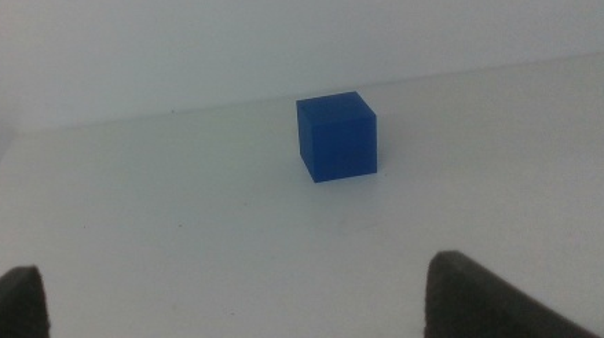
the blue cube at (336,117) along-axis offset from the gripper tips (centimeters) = 35
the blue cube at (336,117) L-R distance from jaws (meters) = 0.08 right
